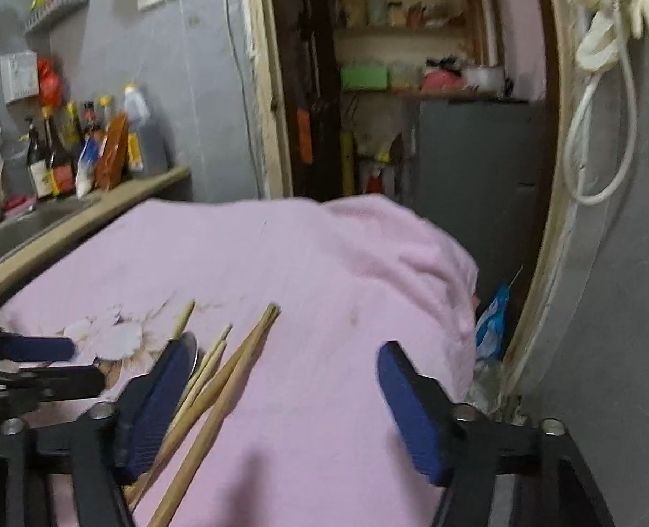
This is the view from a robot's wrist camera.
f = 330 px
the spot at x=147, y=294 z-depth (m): 0.293
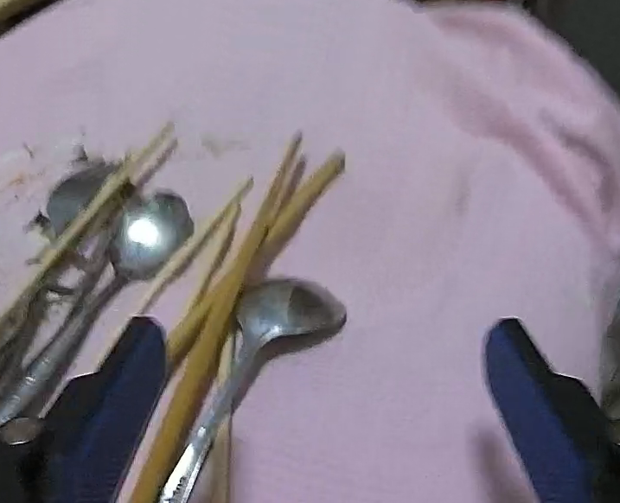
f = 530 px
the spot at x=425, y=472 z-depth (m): 0.163
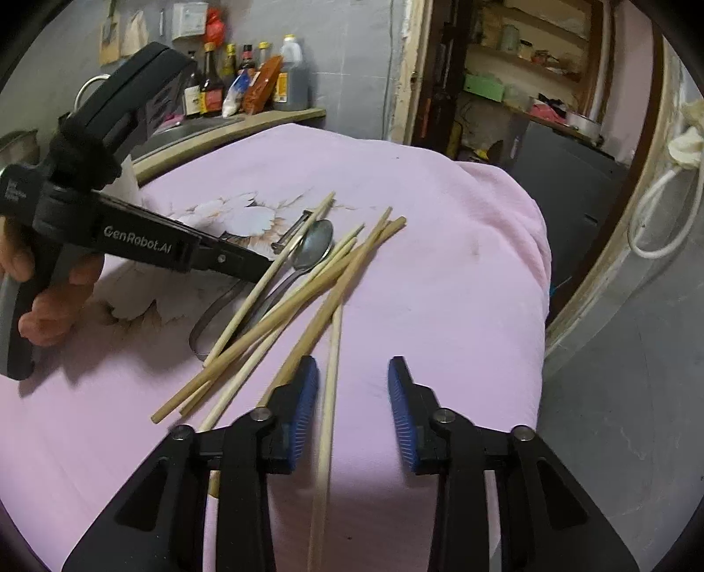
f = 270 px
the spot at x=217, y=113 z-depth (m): 0.639
